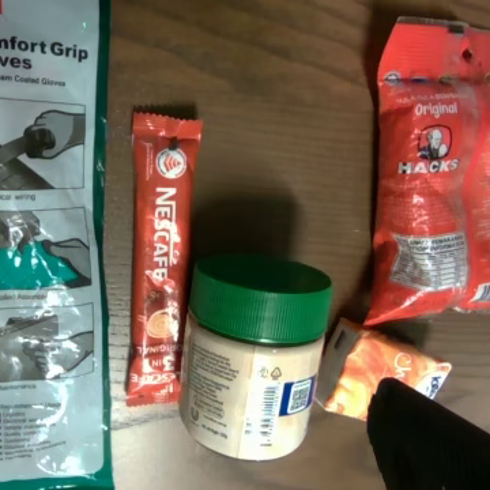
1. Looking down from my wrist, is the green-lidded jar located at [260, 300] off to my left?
no
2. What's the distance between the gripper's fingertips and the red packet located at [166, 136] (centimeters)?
It measures 14.3 centimeters.
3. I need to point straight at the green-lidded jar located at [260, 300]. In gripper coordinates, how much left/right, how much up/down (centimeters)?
Move 3.4 centimeters right and 2.8 centimeters down.
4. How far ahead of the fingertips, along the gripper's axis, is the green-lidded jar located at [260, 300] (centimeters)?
8.3 centimeters in the pointing direction.
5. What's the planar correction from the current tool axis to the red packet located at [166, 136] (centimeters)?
Shift 0.6 centimeters left and 2.6 centimeters up.
